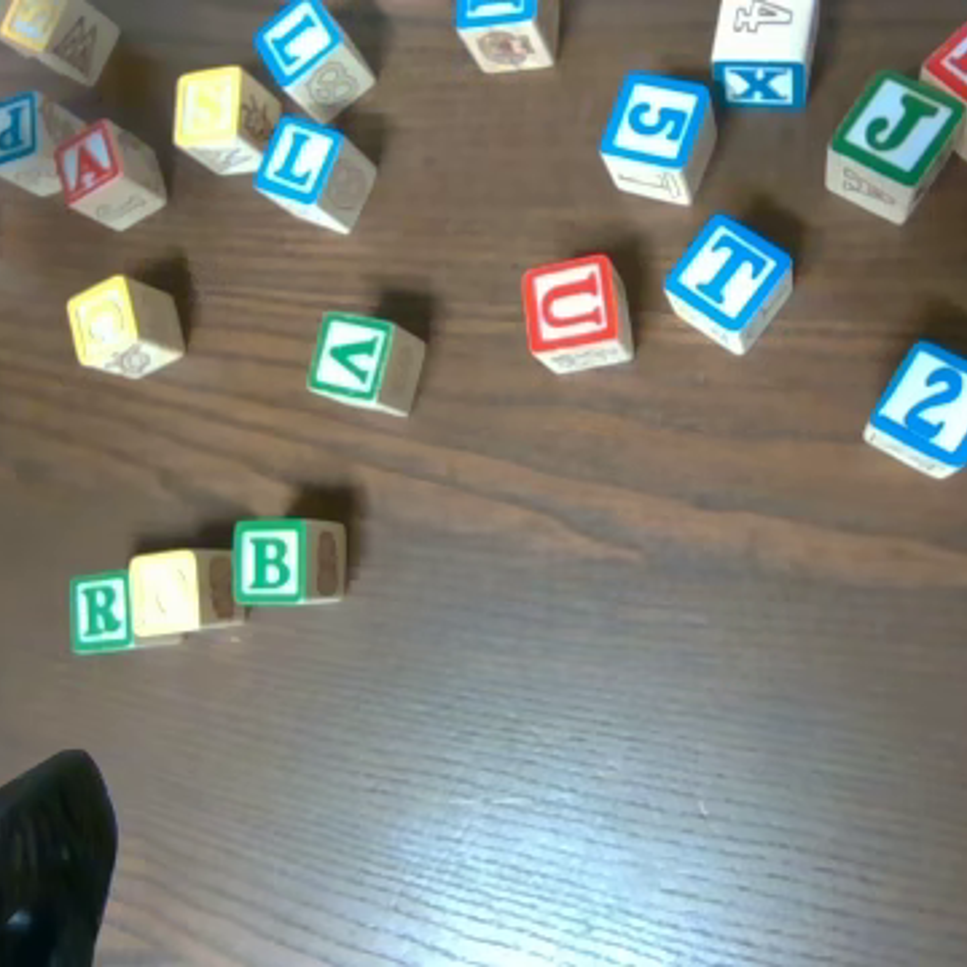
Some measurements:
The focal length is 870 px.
If every pixel's x is replaced by image width minus x, does the red-framed cube located at column 570, row 291 then sit to the right or left of the yellow block located at column 98, row 310?
=> Left
Seen from the camera, is the motion left or right when the hand shifts sideways from where the yellow block located at column 98, row 310 is to where the red-framed cube located at column 570, row 291 is?
=> Right
